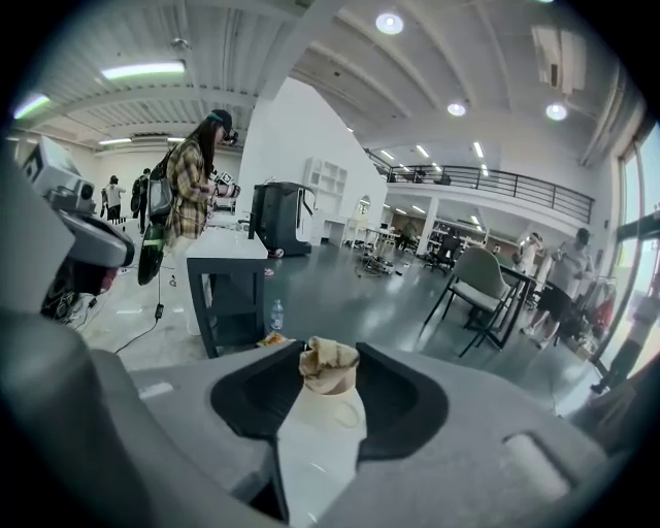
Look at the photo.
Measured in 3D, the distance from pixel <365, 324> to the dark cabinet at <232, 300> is 1.0 metres.
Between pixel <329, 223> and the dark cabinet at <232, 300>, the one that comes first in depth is the dark cabinet at <232, 300>.
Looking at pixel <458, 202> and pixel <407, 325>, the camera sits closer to pixel <407, 325>.
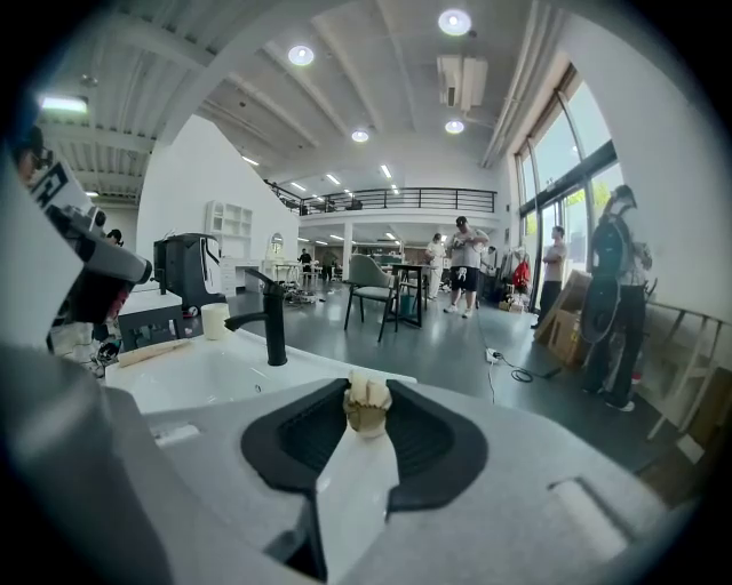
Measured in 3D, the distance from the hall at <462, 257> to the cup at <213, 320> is 3.0 metres.
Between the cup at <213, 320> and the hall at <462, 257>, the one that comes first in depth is the cup.
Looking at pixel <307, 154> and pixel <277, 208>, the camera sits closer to pixel <277, 208>.
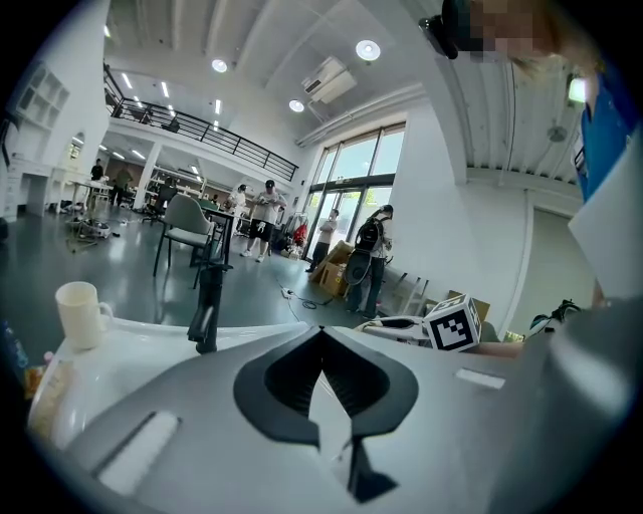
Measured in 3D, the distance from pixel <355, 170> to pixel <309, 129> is 3.7 metres.
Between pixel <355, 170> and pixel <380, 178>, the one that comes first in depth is pixel <380, 178>.
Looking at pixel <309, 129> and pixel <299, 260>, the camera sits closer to pixel <299, 260>.
